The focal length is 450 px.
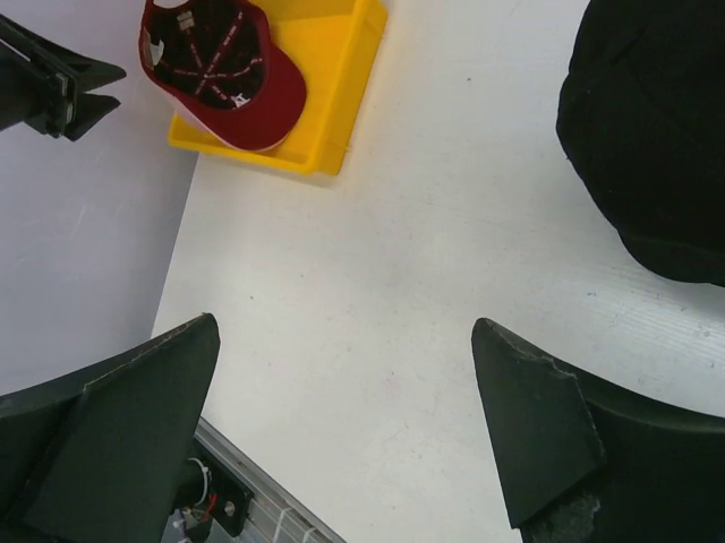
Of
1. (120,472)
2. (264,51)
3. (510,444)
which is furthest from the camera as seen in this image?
(264,51)

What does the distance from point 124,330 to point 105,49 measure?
0.49 metres

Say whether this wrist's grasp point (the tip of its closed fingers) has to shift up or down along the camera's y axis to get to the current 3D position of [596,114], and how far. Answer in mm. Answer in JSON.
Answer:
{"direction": "up", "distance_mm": 89}

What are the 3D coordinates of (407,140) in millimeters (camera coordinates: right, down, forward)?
(52, -161, 519)

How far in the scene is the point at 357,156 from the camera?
0.56 m

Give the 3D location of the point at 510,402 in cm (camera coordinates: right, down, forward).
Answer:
(3.8, 3.2, 11.3)

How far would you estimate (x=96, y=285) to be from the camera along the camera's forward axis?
78.3 centimetres

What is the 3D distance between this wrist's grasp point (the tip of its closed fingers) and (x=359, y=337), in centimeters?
37.9

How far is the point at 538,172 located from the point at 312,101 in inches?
13.73

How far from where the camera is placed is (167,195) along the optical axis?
32.71 inches

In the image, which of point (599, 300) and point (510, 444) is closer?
point (510, 444)

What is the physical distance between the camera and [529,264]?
413 mm

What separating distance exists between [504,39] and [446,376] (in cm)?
35.4

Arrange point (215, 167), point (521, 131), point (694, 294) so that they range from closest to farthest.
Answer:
1. point (694, 294)
2. point (521, 131)
3. point (215, 167)

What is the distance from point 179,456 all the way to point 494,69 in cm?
47.2

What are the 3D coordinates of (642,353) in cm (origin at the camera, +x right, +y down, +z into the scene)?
(22.2, 6.0, 34.9)

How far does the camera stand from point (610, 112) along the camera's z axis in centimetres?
18.6

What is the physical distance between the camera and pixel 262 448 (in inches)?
23.76

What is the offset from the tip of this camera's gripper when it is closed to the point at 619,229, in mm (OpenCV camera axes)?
(131, -41, 66)

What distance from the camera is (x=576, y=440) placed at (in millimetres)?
78

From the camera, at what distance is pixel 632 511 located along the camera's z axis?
0.06 metres

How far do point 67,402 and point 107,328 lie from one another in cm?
85.5

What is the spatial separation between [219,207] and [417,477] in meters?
0.52

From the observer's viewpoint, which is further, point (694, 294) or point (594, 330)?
point (594, 330)

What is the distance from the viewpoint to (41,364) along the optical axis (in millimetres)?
749

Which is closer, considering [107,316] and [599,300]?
[599,300]

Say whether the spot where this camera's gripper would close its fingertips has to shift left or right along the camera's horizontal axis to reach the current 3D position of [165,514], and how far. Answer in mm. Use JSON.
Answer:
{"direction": "left", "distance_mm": 44}
